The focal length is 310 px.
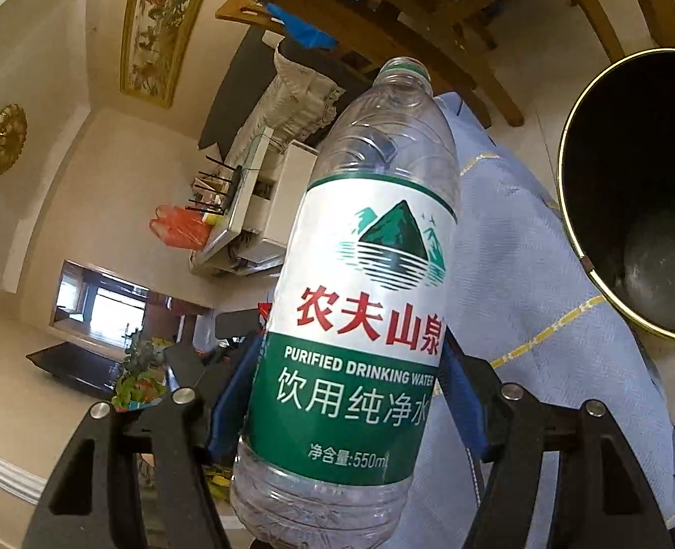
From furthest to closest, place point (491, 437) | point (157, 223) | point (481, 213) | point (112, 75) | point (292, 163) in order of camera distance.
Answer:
point (112, 75), point (157, 223), point (292, 163), point (481, 213), point (491, 437)

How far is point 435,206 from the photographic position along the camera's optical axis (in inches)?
4.00

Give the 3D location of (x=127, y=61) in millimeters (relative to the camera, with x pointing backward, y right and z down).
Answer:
(-2023, -2166, -2083)

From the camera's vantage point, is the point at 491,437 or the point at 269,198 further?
the point at 269,198

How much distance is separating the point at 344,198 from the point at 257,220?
56.21 inches

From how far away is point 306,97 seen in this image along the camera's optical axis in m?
1.481

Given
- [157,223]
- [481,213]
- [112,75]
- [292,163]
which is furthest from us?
[112,75]

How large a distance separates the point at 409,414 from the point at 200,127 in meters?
3.832

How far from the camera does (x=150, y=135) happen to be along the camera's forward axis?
303.1 centimetres

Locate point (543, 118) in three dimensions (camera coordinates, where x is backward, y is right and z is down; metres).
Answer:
(-0.624, 0.561, -0.412)

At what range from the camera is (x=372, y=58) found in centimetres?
63.1

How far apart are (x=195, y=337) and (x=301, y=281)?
4.078m

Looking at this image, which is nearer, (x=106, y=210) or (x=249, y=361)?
(x=249, y=361)

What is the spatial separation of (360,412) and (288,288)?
4.5cm

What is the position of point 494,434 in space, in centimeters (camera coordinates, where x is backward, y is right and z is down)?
(-6.5, 4.0, 4.2)

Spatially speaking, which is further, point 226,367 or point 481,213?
point 481,213

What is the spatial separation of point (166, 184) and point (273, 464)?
3.804 metres

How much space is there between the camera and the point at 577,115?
0.610 feet

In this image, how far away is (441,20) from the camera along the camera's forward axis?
456 millimetres

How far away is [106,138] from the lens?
106.50 inches

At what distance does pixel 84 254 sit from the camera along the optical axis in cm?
255.9

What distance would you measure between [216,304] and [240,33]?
2740 millimetres

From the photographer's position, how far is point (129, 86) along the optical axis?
238.9 cm
